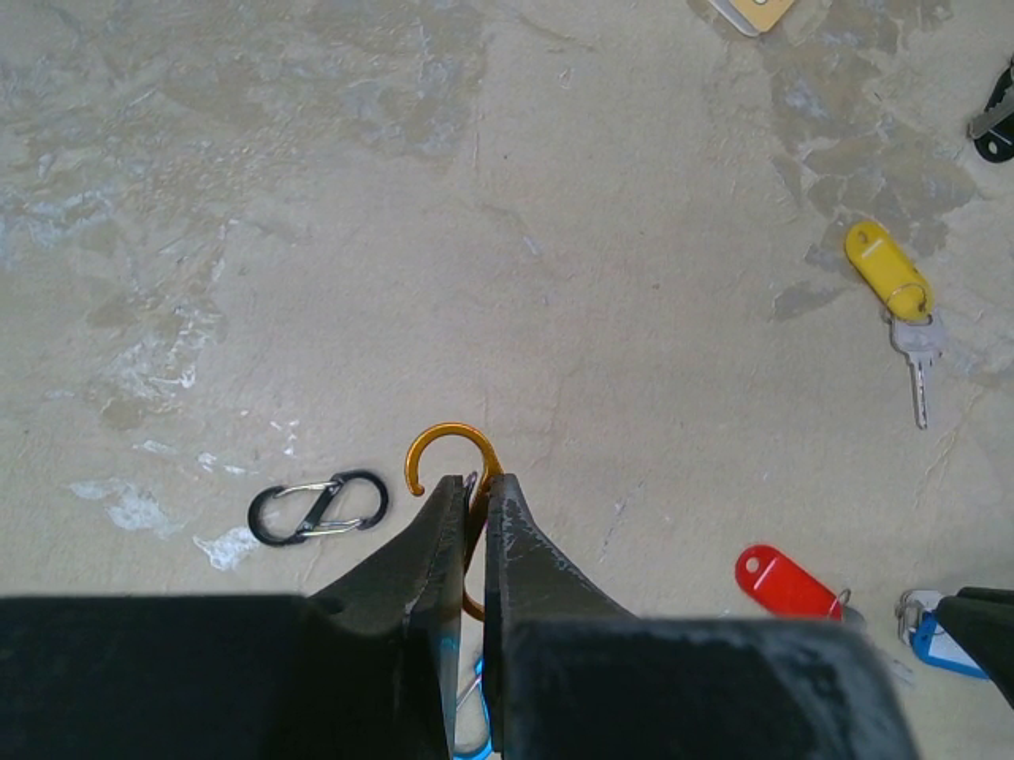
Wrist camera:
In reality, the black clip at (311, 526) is 0.8 in wide.
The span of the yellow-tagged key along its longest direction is 2.0 in.
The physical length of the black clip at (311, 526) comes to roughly 2.0 in.
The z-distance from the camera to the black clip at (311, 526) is 9.0 in.
